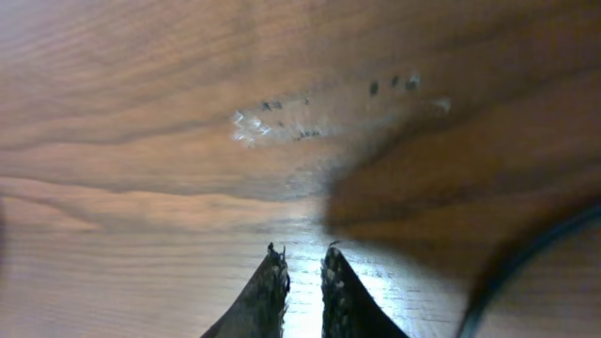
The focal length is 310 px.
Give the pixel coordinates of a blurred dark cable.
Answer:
(526, 258)

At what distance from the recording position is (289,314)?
128 millimetres

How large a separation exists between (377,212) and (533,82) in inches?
2.40

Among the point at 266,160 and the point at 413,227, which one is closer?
the point at 413,227

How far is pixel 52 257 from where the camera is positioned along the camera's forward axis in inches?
7.79

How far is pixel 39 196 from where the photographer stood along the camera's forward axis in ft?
0.647

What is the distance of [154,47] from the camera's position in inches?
5.70

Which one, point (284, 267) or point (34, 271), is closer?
point (284, 267)

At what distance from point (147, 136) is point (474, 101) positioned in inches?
5.62

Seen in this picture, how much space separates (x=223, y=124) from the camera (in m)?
0.133

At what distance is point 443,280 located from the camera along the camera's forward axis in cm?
10.2

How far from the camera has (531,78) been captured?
8.7 centimetres

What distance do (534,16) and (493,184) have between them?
4.9 cm

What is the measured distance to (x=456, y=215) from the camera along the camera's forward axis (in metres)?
0.099

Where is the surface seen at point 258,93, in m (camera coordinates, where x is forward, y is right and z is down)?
(0.124, -0.016, -0.030)

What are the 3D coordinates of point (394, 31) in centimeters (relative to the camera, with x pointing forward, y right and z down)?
(10.1, 3.2, -4.5)

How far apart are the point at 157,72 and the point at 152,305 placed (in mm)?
122

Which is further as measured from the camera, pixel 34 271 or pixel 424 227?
pixel 34 271
